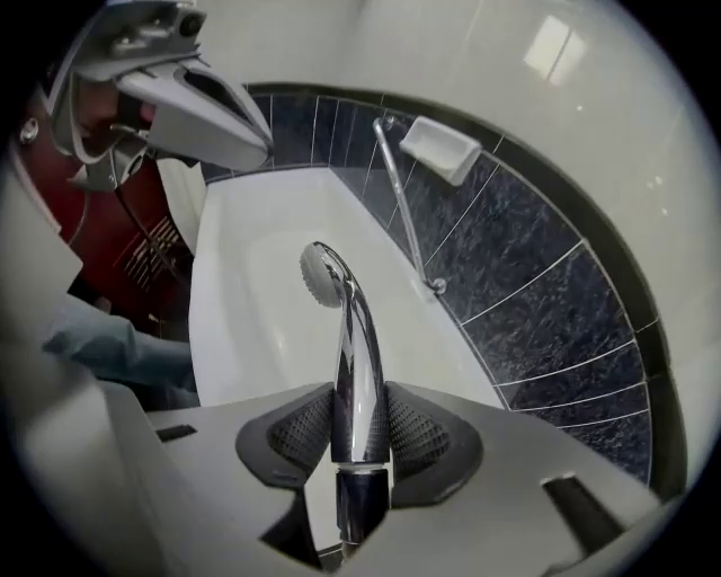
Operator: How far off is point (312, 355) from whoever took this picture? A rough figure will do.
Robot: 18 inches
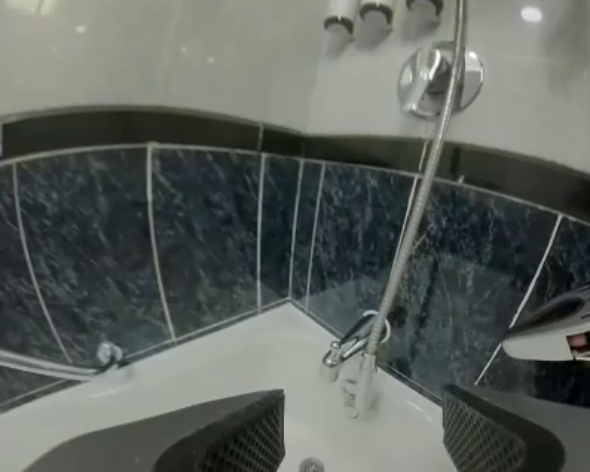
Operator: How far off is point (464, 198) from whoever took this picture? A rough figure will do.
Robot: 11 inches
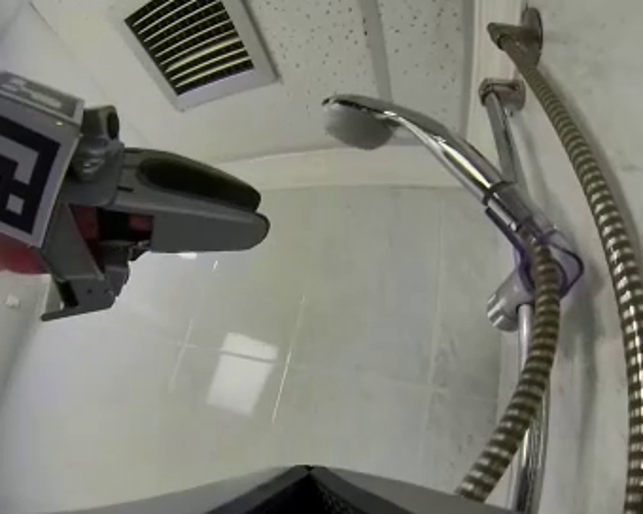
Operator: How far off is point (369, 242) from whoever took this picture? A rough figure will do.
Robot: 21 inches
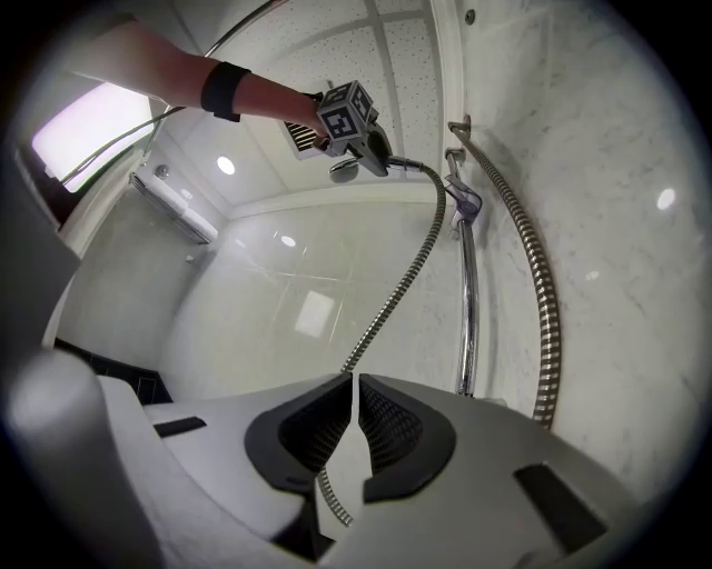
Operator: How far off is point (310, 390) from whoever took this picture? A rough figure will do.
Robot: 3 inches
